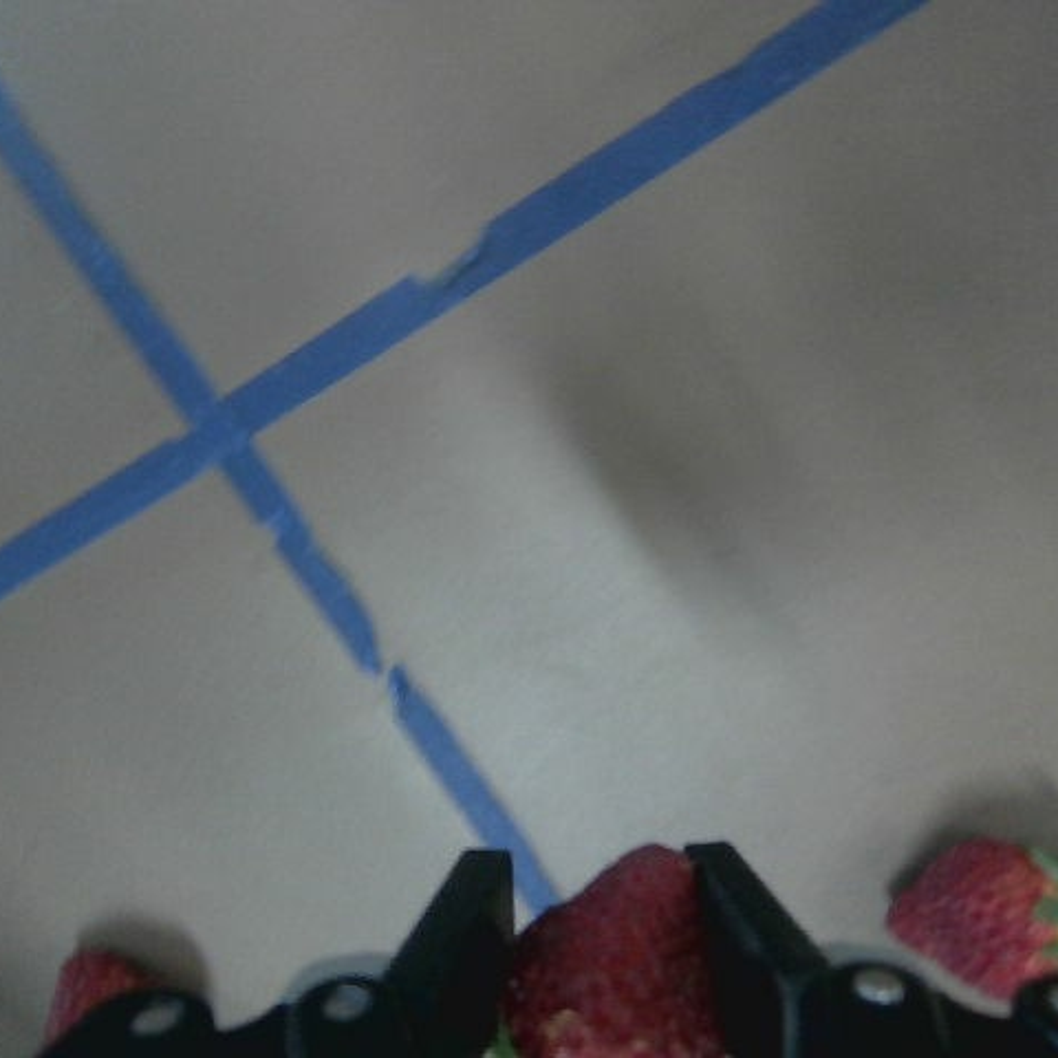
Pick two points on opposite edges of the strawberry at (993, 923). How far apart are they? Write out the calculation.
True size ≈ 3.0 cm
Opposite edges: (960, 978), (1039, 851)
Size in the image = √((1039 - 960)² + (978 - 851)²) = 150 px
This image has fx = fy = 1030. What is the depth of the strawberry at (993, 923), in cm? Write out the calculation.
Distance from the camera = focal length × true size / size in the image = 1030 × 3.0 / 150 = 20.6 cm
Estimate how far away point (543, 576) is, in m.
0.216
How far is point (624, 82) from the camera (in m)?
0.186
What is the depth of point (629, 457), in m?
0.207
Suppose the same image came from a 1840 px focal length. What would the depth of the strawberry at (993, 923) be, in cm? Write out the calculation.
Distance from the camera = focal length × true size / size in the image = 1840 × 3.0 / 150 = 36.8 cm
